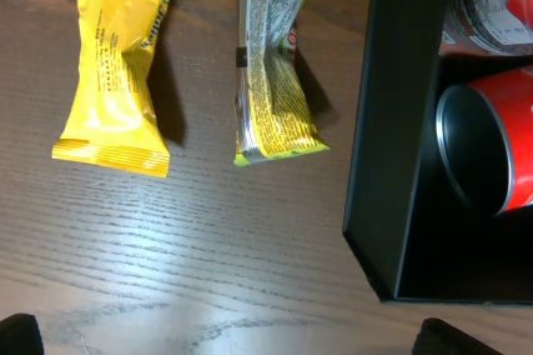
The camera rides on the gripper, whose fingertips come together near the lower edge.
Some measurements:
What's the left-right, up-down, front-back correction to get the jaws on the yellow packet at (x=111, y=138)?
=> Left: 2.3 inches / up: 0.2 inches / forward: 5.4 inches
